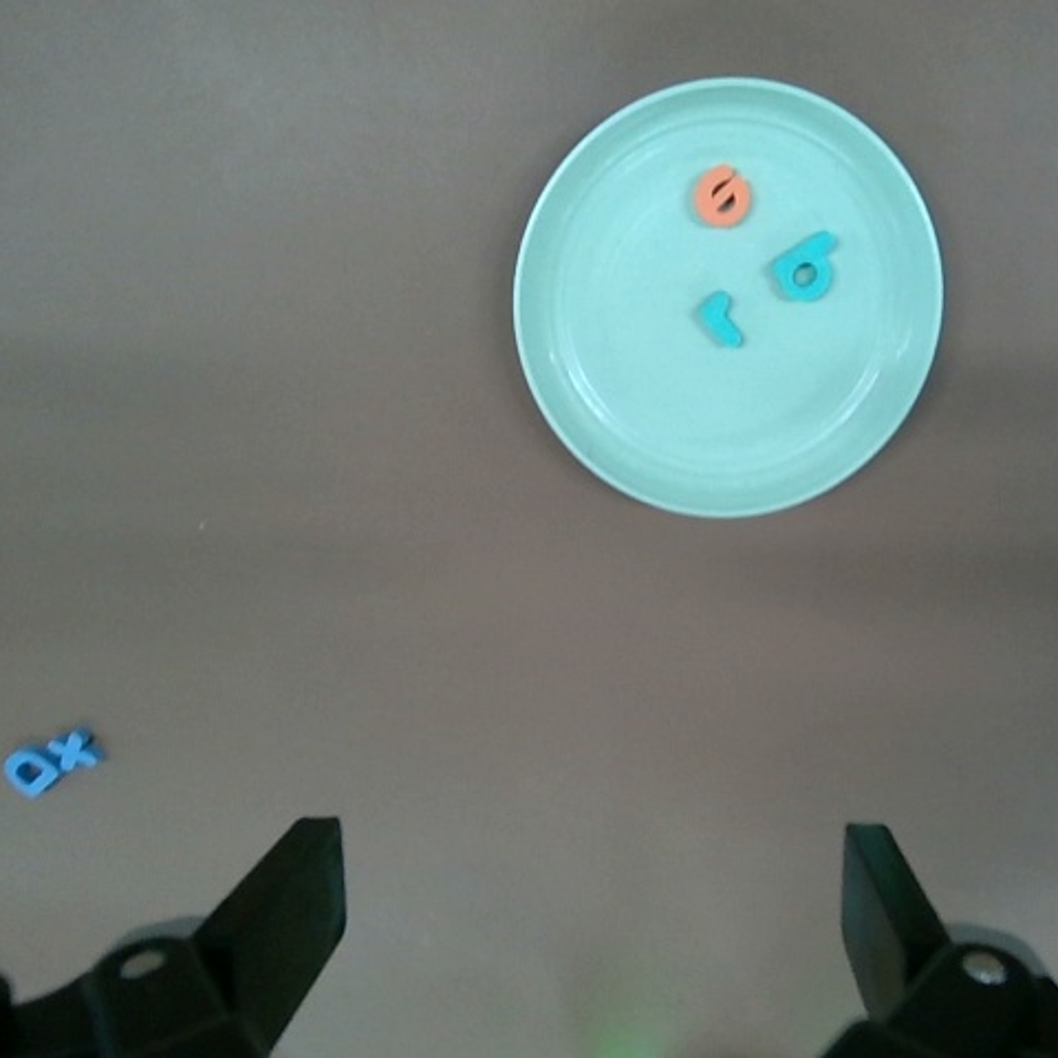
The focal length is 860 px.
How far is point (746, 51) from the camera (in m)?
0.379
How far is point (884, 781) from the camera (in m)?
0.510
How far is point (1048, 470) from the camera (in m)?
0.439
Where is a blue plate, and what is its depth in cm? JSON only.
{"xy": [699, 419], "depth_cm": 43.5}
